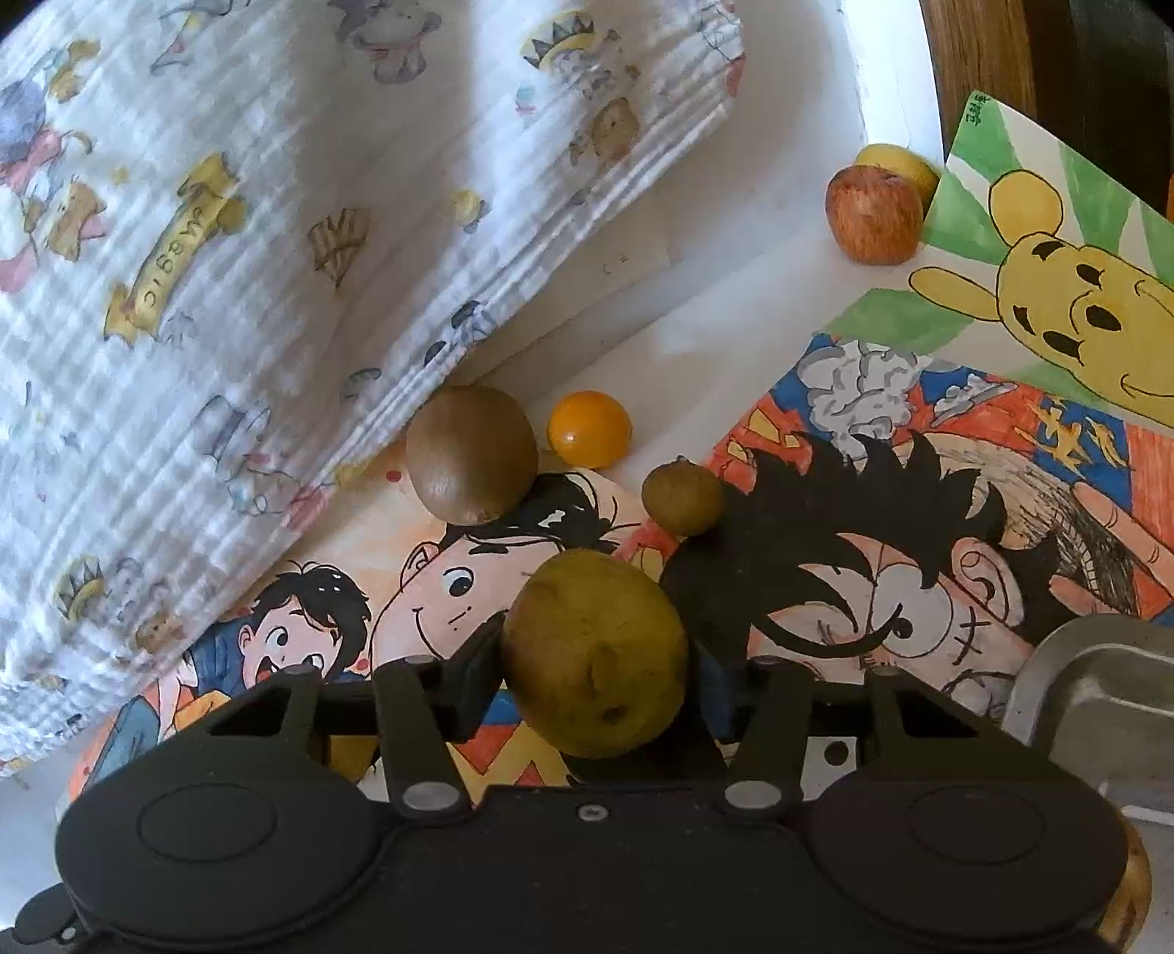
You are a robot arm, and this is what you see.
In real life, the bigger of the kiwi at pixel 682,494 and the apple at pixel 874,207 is the apple.
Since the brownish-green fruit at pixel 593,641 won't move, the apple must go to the left in the image to meet it.
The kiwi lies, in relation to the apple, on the left side of it in the image.
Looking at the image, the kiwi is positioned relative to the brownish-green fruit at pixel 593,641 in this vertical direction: up.
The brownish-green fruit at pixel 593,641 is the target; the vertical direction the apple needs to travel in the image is down.
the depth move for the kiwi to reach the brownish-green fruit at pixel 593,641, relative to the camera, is closer
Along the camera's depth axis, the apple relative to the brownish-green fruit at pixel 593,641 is farther.
